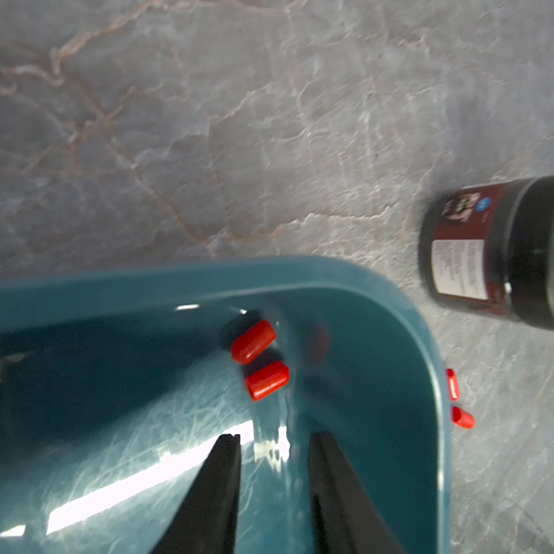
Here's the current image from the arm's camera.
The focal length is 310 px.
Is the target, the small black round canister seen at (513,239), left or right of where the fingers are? Right
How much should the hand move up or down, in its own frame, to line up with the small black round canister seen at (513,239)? Up by 39 mm
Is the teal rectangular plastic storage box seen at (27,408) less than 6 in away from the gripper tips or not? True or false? True
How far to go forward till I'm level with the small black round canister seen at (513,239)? 65 mm
